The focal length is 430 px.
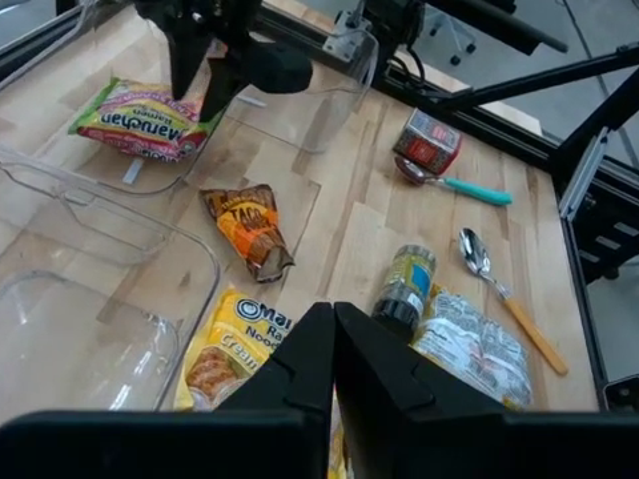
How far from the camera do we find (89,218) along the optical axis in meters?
0.382

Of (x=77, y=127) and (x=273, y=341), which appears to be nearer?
(x=273, y=341)

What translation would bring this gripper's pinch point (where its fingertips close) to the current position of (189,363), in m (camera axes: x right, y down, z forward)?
(-0.099, 0.071, 0.199)

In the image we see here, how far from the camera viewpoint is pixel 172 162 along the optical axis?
0.436 meters

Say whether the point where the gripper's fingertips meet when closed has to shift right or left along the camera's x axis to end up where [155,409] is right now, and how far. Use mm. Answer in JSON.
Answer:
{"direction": "left", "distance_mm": 124}

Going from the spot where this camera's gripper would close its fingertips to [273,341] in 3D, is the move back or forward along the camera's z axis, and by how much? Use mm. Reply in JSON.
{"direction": "forward", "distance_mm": 221}

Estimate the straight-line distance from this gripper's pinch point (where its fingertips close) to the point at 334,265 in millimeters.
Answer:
346

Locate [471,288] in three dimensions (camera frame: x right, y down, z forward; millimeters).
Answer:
(177, 57, 512)

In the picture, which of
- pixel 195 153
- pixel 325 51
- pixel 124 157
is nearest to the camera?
pixel 124 157

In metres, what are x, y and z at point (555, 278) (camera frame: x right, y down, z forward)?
(0.310, 0.052, 0.582)

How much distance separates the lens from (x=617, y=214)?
0.772m

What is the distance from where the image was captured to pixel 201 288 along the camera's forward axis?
383 mm

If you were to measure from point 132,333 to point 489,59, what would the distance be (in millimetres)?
3513

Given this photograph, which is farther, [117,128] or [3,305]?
[117,128]

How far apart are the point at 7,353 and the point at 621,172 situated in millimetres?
946

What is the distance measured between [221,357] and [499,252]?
40.9cm

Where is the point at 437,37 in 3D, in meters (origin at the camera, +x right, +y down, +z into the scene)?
(0.853, -1.468, 3.190)

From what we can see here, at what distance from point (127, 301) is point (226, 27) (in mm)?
247

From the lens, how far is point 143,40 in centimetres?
57.5

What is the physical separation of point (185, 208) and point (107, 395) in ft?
0.639

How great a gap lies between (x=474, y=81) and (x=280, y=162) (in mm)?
2807

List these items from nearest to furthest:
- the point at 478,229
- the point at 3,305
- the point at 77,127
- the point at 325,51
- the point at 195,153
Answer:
the point at 3,305
the point at 77,127
the point at 195,153
the point at 478,229
the point at 325,51

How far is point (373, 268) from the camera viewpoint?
0.475m

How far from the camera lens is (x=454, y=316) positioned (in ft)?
1.377

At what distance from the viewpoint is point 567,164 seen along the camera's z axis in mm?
732

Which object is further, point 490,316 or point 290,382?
point 490,316

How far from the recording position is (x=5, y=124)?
410 mm
